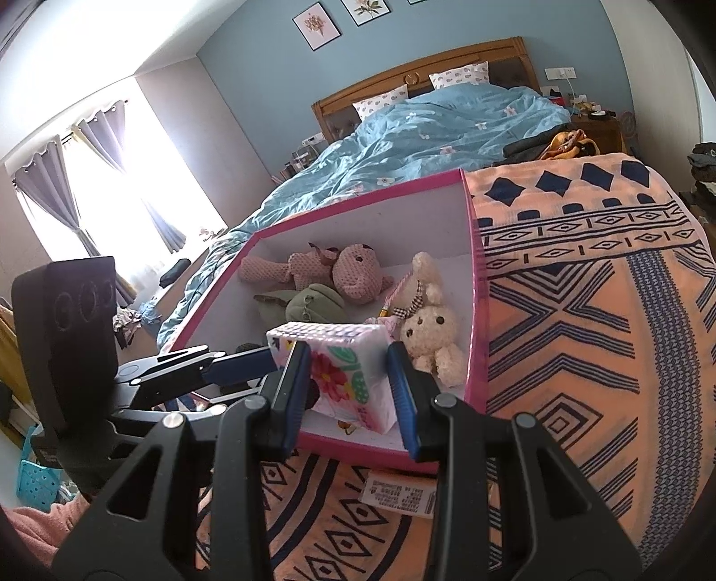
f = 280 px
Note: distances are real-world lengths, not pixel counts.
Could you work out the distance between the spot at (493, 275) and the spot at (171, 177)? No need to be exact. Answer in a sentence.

Taking depth into account, the spot at (493, 275) and the spot at (171, 177) are 264 cm apart.

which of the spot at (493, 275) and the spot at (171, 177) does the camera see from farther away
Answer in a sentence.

Between the spot at (493, 275) and the spot at (171, 177), the greater distance from the camera belongs to the spot at (171, 177).

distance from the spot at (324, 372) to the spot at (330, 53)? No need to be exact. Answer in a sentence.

The Euclidean distance from the spot at (324, 372) to the spot at (330, 53) measures 237 cm.

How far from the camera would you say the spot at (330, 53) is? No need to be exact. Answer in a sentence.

Along the camera's viewing axis, the spot at (330, 53) is 162 cm out.

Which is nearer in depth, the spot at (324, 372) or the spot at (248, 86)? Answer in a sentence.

Weighing the spot at (324, 372) against the spot at (248, 86) for camera distance, the nearer is the spot at (324, 372).

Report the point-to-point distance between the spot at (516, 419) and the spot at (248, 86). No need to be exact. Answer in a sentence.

Going straight from the spot at (516, 419) to the spot at (248, 86) covers 295 cm.

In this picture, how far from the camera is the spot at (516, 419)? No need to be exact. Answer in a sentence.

The spot at (516, 419) lies at roughly 6 cm from the camera.

